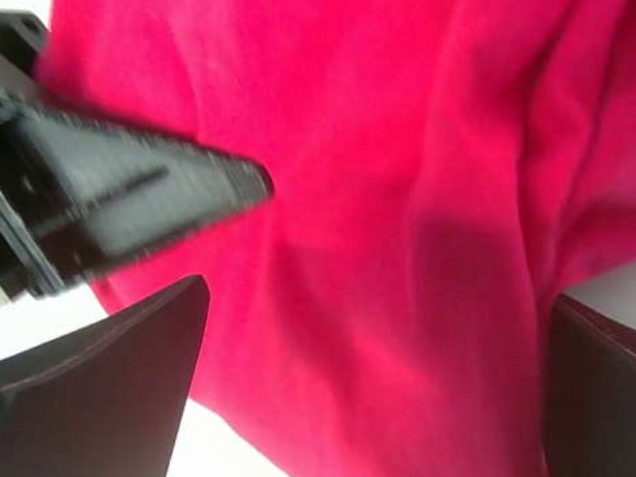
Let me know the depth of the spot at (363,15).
16.5 cm
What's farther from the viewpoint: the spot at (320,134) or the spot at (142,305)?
the spot at (320,134)
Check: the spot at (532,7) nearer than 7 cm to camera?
no
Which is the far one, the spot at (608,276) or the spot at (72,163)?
the spot at (72,163)
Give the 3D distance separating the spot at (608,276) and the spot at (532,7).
7.4 cm
